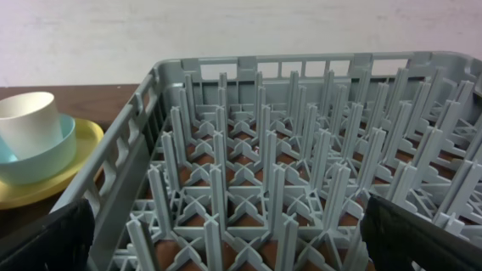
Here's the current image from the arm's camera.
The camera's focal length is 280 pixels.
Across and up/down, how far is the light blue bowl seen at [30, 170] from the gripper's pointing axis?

It's 23.8 cm to the left and 12.3 cm down.

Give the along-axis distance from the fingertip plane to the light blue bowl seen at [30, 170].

About 20.7 cm, forward only.

